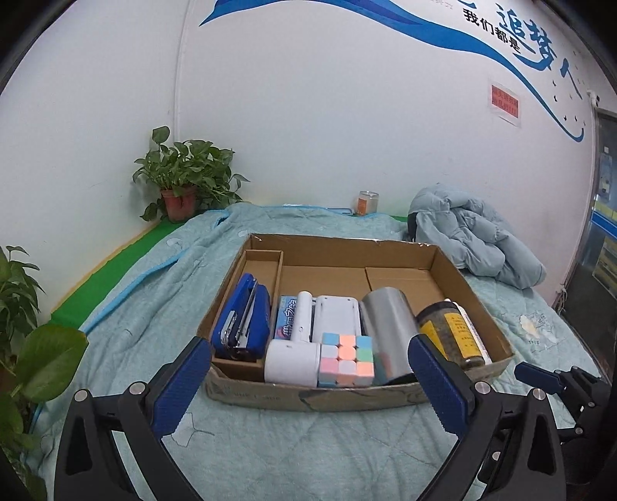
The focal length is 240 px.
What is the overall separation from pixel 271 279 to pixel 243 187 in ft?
2.465

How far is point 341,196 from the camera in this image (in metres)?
1.046

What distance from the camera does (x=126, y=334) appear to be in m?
0.314

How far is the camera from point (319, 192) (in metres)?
1.037

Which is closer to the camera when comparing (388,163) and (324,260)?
(324,260)

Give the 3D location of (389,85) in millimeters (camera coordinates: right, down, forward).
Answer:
(362, -817, 787)

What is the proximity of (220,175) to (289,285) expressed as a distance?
2.258 ft

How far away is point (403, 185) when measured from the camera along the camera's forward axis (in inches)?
39.92

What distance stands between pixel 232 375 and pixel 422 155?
3.740ft

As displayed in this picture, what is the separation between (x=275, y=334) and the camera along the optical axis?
31.8cm

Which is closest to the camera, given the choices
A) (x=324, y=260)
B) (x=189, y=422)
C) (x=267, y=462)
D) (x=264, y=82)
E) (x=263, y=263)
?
(x=267, y=462)

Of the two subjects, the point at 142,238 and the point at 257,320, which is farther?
the point at 142,238

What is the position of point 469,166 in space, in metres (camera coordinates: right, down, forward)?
(0.836, -0.526, 0.944)

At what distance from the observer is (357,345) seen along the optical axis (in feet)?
0.794

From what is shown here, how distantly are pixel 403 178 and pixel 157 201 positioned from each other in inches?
45.26

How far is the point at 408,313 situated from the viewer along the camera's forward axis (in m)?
0.305

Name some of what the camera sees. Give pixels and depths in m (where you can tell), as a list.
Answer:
- small glass jar [366, 202]
- yellow-labelled jar [453, 332]: 0.265 m
- pastel puzzle cube [347, 360]: 0.223 m
- potted plant [181, 181]: 0.727 m
- blue stapler [243, 324]: 0.267 m
- metal cylinder [388, 328]: 0.283 m

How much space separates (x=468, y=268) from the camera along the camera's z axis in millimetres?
565
